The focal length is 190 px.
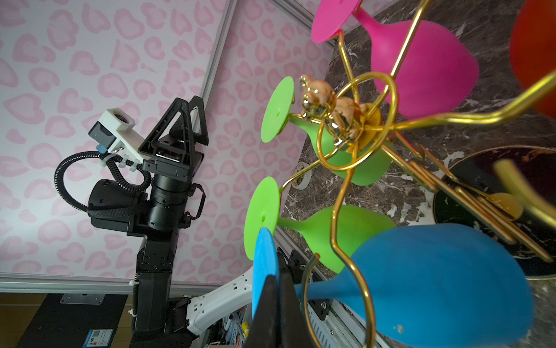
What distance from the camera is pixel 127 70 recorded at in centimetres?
57.4

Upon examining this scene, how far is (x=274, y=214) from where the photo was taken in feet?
0.56

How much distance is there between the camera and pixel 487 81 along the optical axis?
309 millimetres

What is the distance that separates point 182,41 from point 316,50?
0.49 meters

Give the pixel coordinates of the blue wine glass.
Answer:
(436, 286)

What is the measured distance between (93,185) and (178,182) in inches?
19.65

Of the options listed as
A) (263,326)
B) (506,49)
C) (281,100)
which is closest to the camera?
(263,326)

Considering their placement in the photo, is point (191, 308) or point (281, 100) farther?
point (191, 308)

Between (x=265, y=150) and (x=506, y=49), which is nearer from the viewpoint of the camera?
(x=506, y=49)

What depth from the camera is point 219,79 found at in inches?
26.44

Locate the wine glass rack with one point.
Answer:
(361, 121)

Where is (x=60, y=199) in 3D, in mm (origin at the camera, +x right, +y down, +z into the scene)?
(-633, 68, 567)

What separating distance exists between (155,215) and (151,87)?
0.47 m

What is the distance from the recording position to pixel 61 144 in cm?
54.8

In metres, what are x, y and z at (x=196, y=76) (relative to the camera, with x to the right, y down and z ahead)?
(-0.265, -0.303, 0.641)

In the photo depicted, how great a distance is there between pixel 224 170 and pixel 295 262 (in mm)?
394

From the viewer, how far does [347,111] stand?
124 millimetres

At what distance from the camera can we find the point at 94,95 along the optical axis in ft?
1.82

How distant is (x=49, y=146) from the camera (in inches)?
21.22
